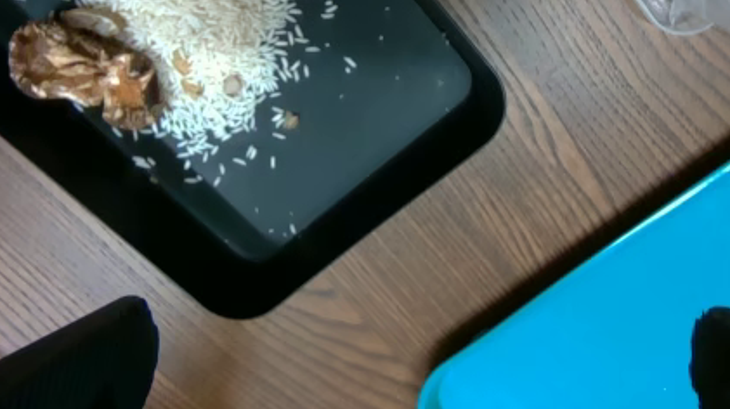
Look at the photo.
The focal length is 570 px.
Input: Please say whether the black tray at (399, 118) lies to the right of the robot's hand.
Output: No
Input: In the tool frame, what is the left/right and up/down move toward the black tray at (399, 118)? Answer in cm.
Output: Move the gripper 1.5 centimetres left and 5.2 centimetres down.
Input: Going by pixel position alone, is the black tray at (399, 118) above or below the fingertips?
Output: The black tray at (399, 118) appears above the fingertips in the picture.
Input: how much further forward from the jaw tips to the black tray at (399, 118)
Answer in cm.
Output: Still 19.7 centimetres.
